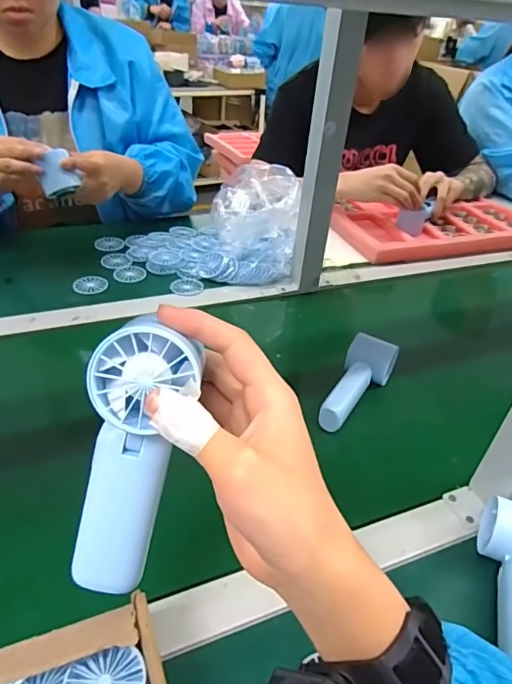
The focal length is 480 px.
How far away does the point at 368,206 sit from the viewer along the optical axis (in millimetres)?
1025

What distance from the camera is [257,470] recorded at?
20.5 centimetres

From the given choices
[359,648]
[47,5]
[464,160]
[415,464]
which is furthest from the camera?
[464,160]

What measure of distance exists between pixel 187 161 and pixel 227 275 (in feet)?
1.045

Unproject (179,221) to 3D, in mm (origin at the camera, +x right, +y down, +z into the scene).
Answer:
(-168, -265, 1049)

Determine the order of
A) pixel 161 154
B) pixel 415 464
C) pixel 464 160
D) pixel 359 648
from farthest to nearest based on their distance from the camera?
pixel 464 160
pixel 161 154
pixel 415 464
pixel 359 648

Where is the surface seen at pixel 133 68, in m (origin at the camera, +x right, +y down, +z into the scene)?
(-0.214, -0.479, 0.838)

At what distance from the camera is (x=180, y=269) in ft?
2.604

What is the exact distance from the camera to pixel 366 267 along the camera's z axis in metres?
0.866

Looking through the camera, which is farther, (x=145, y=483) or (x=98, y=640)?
(x=98, y=640)

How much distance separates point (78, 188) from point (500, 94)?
40.33 inches

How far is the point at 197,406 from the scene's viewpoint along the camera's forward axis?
22.4 cm

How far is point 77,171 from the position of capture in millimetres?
714

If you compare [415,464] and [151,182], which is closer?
[415,464]

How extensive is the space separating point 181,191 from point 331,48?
41.9cm

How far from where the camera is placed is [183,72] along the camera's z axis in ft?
8.278

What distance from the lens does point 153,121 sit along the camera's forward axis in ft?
2.938

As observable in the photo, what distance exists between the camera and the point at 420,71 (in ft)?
3.624

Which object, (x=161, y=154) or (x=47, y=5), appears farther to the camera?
(x=161, y=154)

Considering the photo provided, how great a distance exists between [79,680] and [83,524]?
0.409 ft

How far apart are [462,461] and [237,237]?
0.487 metres

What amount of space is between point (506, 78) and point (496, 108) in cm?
8.3

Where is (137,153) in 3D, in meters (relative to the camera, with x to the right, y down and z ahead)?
(-0.213, -0.339, 0.860)
